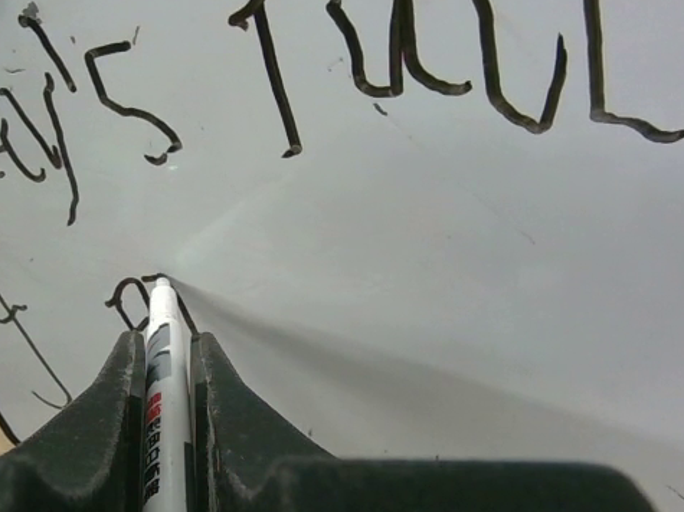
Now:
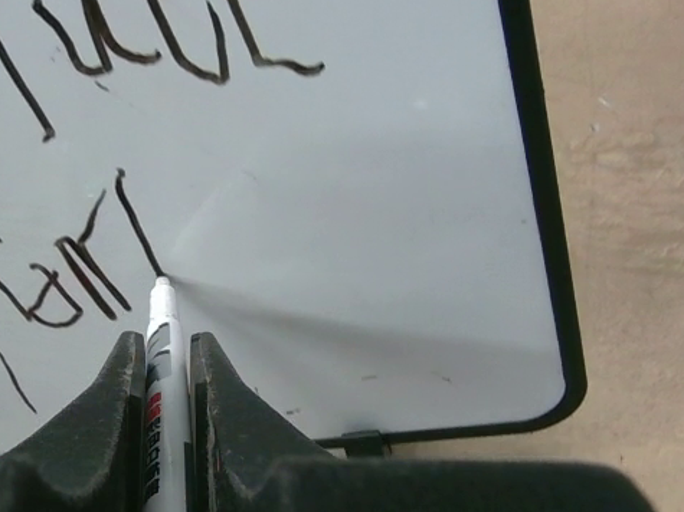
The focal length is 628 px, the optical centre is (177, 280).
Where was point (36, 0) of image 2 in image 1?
[335, 0]
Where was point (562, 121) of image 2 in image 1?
out of view
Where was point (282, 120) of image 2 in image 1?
[599, 186]
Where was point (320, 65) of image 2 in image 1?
[681, 132]
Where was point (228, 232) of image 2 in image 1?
[474, 293]
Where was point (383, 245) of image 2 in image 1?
[669, 344]
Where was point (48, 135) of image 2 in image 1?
[292, 151]
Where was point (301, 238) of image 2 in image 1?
[564, 317]
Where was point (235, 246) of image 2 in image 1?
[476, 310]
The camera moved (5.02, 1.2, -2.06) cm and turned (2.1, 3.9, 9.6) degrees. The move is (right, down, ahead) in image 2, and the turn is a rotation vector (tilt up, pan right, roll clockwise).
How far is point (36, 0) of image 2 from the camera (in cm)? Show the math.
Match in image 1: (335, 0)
Lens distortion: small
Without the rotation = (335, 0) rotated by (-2.1, -3.9, -9.6) degrees = (243, 12)
Disparity in x = 243 - 36 = 207 px
Pixels from centre = 243 - 177 = 66 px
Depth = (focal length · move right - pixels from centre · move ahead) / disparity = (628 · 5.02 - 66 · (-2.06)) / 207 = (3152.56 - (-135.96)) / 207 = 3288.52 / 207 = 15.9 cm
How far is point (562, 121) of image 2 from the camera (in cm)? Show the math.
Match in image 1: out of view, so can't triangulate
Depth by eye ≈ 26.3 cm
